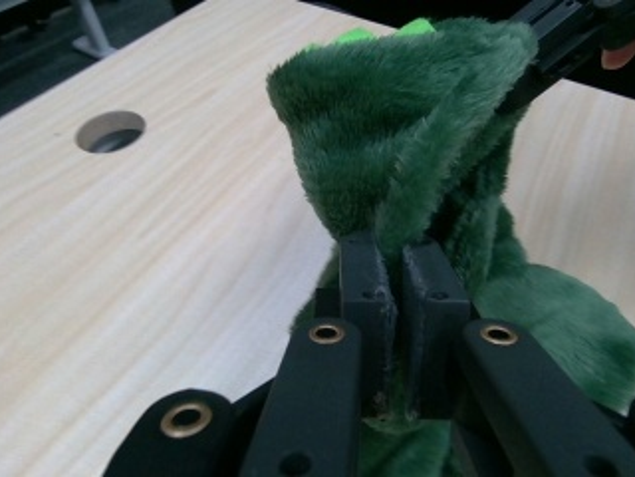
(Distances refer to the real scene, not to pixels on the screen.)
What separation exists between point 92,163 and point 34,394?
162 mm

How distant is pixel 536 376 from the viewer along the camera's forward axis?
0.06m

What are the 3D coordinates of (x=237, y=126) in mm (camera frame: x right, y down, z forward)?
(-60, -85, 332)

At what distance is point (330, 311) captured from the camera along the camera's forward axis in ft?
0.29

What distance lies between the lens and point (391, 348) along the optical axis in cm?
8.7

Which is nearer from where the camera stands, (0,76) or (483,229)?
(483,229)

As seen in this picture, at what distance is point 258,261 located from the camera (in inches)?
10.06

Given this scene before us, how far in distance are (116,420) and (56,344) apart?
2.20 inches

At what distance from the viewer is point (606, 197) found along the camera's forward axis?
277 millimetres

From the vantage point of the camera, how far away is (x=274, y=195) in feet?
0.94

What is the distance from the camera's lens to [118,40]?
169.5 centimetres

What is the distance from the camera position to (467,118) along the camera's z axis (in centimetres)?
9.5

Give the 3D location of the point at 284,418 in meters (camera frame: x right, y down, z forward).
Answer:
(-0.004, 0.023, 0.056)

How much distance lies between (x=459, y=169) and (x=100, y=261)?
0.711 feet

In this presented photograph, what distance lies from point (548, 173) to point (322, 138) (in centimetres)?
23.3

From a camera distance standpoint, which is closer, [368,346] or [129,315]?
[368,346]

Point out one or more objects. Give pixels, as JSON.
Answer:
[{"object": "bright green tag", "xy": [419, 26]}]

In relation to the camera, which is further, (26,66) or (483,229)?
(26,66)
